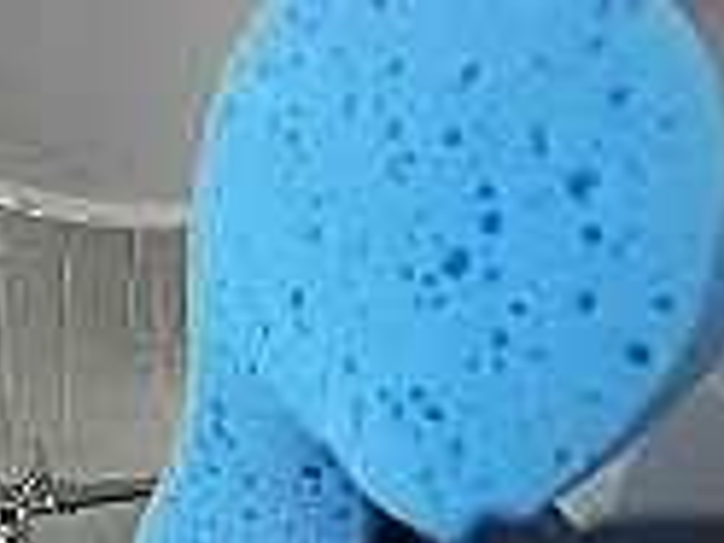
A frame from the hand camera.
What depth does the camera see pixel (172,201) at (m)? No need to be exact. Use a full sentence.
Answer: Pixel (172,201) has a depth from the camera of 0.32 m.
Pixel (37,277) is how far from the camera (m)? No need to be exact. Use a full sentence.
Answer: The estimated depth of pixel (37,277) from the camera is 0.62 m.
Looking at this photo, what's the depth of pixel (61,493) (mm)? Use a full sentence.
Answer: Pixel (61,493) has a depth from the camera of 772 mm.
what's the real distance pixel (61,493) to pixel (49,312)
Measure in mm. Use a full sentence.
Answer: As the crow flies, pixel (61,493) to pixel (49,312) is 323 mm.
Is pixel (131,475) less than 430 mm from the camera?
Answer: no
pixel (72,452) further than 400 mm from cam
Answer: yes
